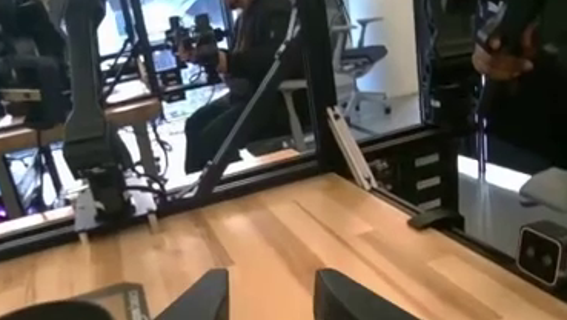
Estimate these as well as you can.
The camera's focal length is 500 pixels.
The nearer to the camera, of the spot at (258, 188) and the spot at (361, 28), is the spot at (258, 188).
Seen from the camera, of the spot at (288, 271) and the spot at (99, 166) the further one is the spot at (99, 166).
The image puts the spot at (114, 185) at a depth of 752 millimeters.
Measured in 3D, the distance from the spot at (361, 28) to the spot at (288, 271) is 3739 millimeters.
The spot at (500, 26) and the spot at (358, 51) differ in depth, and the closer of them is the spot at (500, 26).
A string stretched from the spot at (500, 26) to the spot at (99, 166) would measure 561 millimeters.
